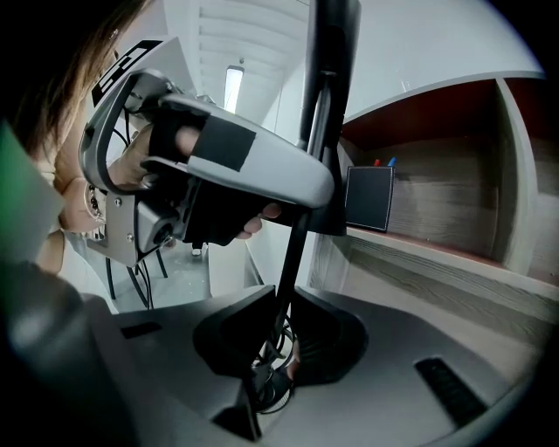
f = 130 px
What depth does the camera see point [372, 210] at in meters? 0.207
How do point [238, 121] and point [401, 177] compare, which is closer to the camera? point [238, 121]
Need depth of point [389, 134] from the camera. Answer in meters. 0.200
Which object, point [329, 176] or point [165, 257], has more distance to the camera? point [165, 257]
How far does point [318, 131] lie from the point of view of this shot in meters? 0.088
